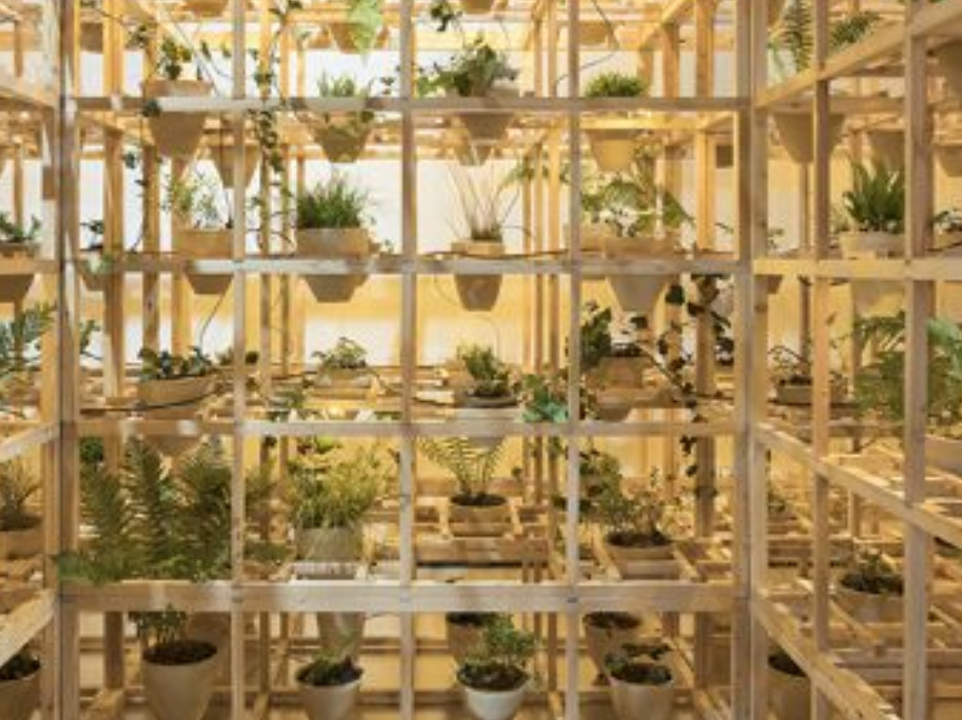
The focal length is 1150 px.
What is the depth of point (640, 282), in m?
4.348
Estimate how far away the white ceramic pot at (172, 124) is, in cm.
425.8
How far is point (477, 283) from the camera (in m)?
4.566
